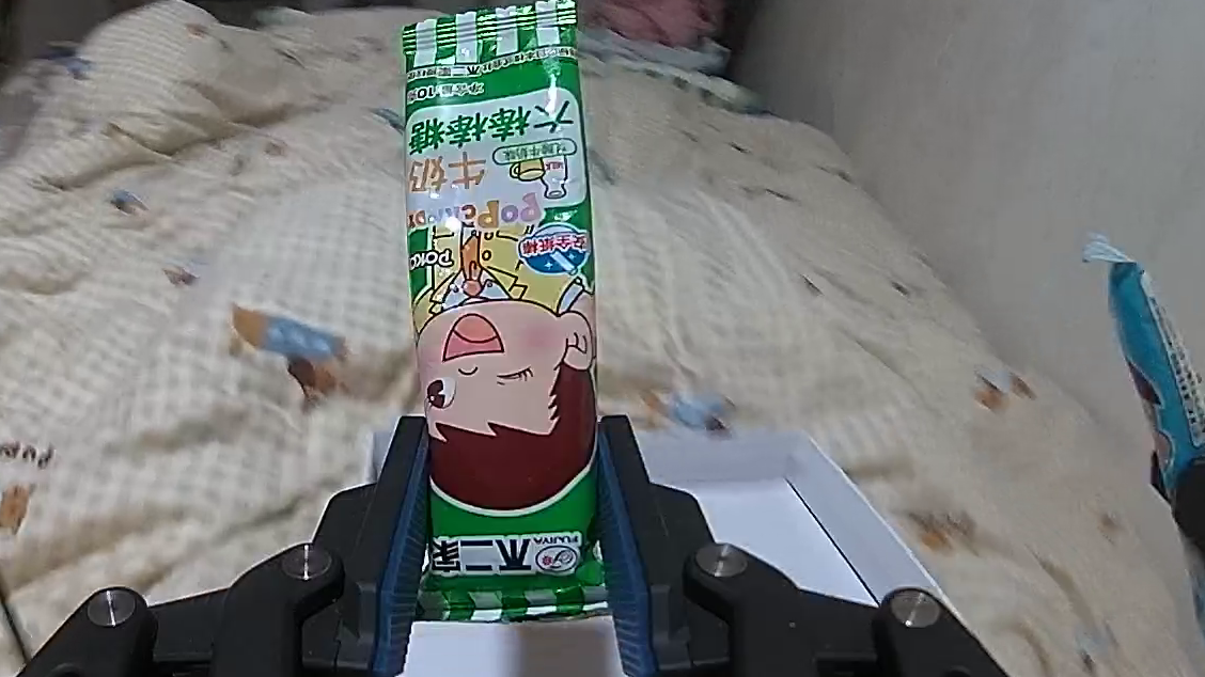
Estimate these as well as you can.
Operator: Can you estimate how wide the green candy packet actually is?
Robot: 0.033 meters
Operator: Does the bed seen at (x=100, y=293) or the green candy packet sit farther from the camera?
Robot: The bed
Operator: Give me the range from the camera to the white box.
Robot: 0.330 meters
